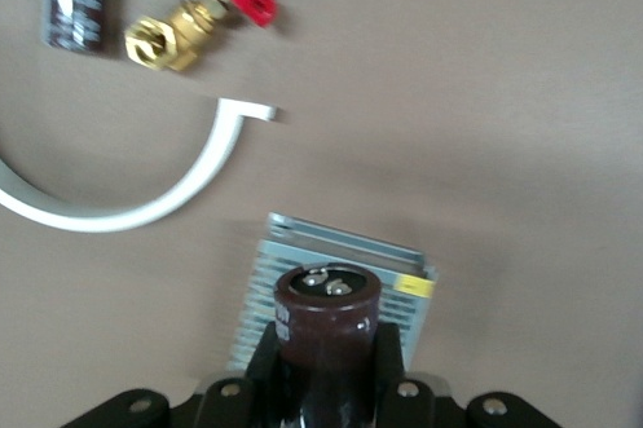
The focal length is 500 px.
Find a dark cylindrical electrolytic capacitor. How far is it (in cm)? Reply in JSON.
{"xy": [325, 303], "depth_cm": 13.0}
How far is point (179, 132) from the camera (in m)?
0.30
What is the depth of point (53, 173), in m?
0.30
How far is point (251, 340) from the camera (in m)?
0.29
